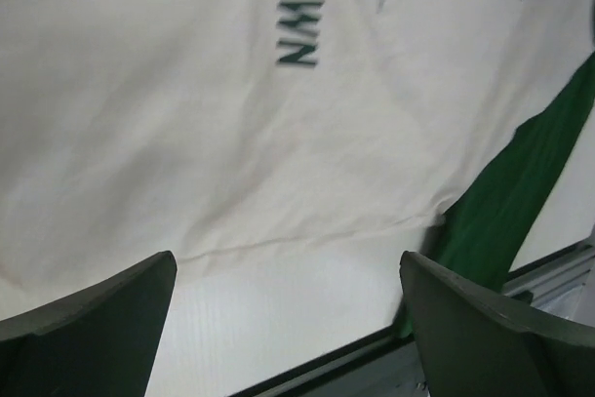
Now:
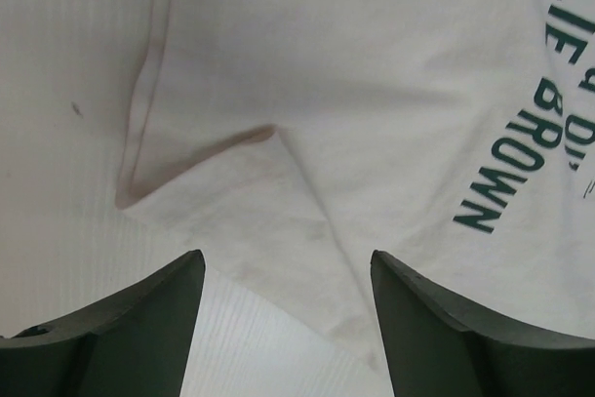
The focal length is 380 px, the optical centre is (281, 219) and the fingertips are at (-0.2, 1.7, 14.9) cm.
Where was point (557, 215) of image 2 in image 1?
[364, 32]
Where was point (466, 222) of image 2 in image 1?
[290, 62]
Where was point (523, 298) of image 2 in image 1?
[371, 123]
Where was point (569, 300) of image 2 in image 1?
[406, 113]
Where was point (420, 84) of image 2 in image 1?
out of view
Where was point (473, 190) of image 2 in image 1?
[281, 29]
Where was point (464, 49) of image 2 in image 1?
out of view
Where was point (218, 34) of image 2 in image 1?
out of view
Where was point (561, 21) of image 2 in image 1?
out of view
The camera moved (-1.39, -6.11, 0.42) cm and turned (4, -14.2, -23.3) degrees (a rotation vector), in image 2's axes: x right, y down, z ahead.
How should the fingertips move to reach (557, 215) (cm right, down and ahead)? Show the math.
Match in image 1: (364, 32)
Lens distortion: small
Without the rotation = (364, 32) rotated by (-4, 14.2, 23.3) degrees = (535, 116)
Shift in y = 116 - 215 = -99 px
Pixels from centre = 116 - 219 = -103 px
Depth = (focal length * move down - pixels from centre * move ahead) / shift = (380 * (-6.11) - (-103) * 0.42) / (-99) = (-2321.8 - (-43.26)) / (-99) = -2278.54 / (-99) = 23.0 cm
Right of the camera ≈ 17.2 cm
Down from the camera ≈ -0.3 cm
Offset = (right, down, depth) - fingertips = (17.2, -0.3, 23.0) - (-0.2, 1.7, 14.9) = (17.4, -2.0, 8.1) cm
Between the fingers? no
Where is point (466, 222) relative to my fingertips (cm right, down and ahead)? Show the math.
Match in image 1: (290, 62)
Lens distortion: small
Without the rotation = (290, 62) rotated by (-4, 14.2, 23.3) degrees = (442, 120)
Shift in y = 120 - 222 = -102 px
Pixels from centre = 120 - 219 = -99 px
Depth = (focal length * move down - pixels from centre * move ahead) / shift = (380 * (-6.11) - (-99) * 0.42) / (-102) = (-2321.8 - (-41.58)) / (-102) = -2280.22 / (-102) = 22.4 cm
Right of the camera ≈ 11.1 cm
Down from the camera ≈ 0.2 cm
Offset = (right, down, depth) - fingertips = (11.1, 0.2, 22.4) - (-0.2, 1.7, 14.9) = (11.3, -1.5, 7.5) cm
Between the fingers? no
